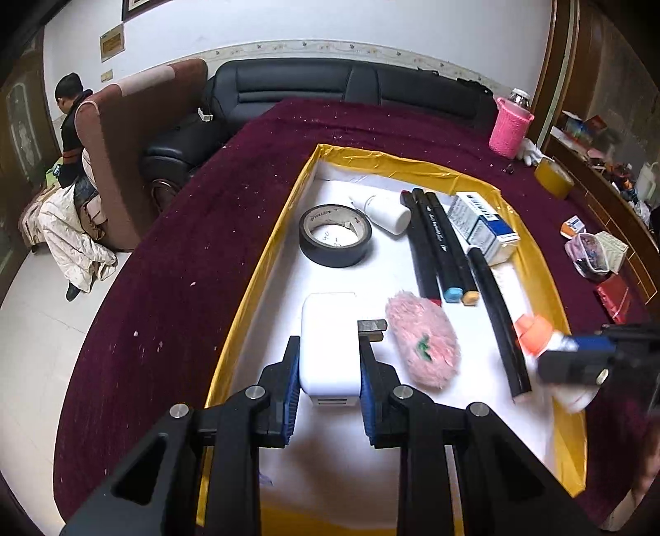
Query: Quick one: depth of pixel (446,403)?
Result: Approximately 13.2 cm.
Query: Quick one: depth of pixel (156,305)?
Result: Approximately 15.5 cm.
Query: Quick one: depth of pixel (530,369)?
Result: Approximately 14.4 cm.
Query: Quick one: depth of pixel (269,208)?
Result: Approximately 23.7 cm.
Query: Quick one: depth of pixel (463,325)?
Result: Approximately 16.9 cm.
